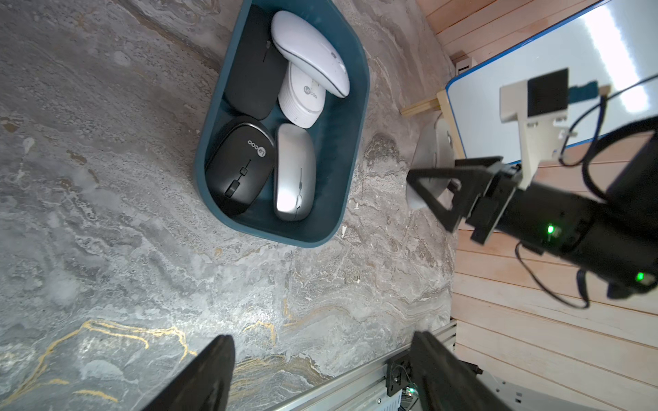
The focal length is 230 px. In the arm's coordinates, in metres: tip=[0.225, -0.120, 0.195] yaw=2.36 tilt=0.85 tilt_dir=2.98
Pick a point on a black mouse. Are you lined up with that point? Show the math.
Black mouse: at (241, 163)
Spot straight below the gripper: (198, 263)
Error right in the picture ~ 0.029 m
Error up in the picture ~ 0.090 m
Picture right, in the arm's axes = (cos(yaw), sin(yaw)) = (cos(2.36), sin(2.36)) = (-0.710, 0.704)
Picture up, in the arm's axes = (-sin(yaw), cos(yaw)) = (-0.704, -0.710)
Move = error right * picture right + error up * picture up = 0.029 * (-0.710, 0.704) + 0.090 * (-0.704, -0.710) = (-0.084, -0.043) m
Target = tip + move = (0.225, -0.120) + (-0.084, -0.043) = (0.141, -0.163) m
Length of the move = sqrt((-0.084)**2 + (-0.043)**2) = 0.094 m
Lined up (within 0.02 m)? 0.094 >= 0.02, so no
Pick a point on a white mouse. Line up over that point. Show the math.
White mouse: at (302, 45)
Spot straight below the gripper: (198, 263)
Error right in the picture ~ 0.084 m
Error up in the picture ~ 0.208 m
Picture right, in the arm's axes = (cos(yaw), sin(yaw)) = (cos(2.36), sin(2.36)) = (-0.710, 0.704)
Picture up, in the arm's axes = (-sin(yaw), cos(yaw)) = (-0.704, -0.710)
Move = error right * picture right + error up * picture up = 0.084 * (-0.710, 0.704) + 0.208 * (-0.704, -0.710) = (-0.206, -0.089) m
Target = tip + move = (0.225, -0.120) + (-0.206, -0.089) = (0.019, -0.209) m
Length of the move = sqrt((-0.206)**2 + (-0.089)**2) = 0.224 m
Lined up already (within 0.02 m)? 0.224 >= 0.02, so no
